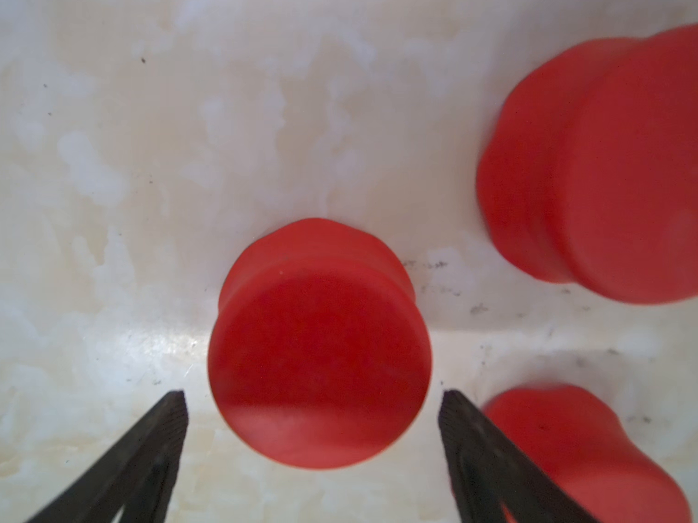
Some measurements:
To reach the red lid at (321, 344), how far do I go left or right, up or down, forward or back? Use a full sentence.

Relative to the jaws and in their own frame, the red lid at (321, 344) is 0.2 centimeters to the right, 2.6 centimeters up and 0.1 centimeters forward.

